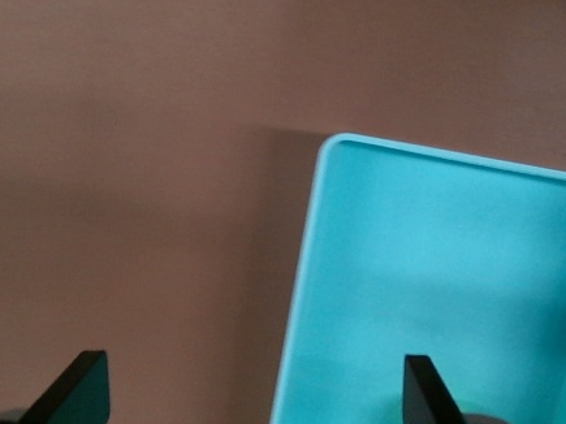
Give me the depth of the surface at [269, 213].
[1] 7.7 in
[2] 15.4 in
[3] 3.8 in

[2] 15.4 in

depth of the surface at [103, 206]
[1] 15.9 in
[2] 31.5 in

[1] 15.9 in

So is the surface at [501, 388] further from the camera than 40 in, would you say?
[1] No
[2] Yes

[1] No

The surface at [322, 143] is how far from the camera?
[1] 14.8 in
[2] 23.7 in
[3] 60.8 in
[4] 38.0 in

[1] 14.8 in

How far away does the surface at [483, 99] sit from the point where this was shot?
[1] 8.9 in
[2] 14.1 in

[2] 14.1 in

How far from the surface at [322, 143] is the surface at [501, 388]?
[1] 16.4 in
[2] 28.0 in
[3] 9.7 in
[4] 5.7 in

[3] 9.7 in

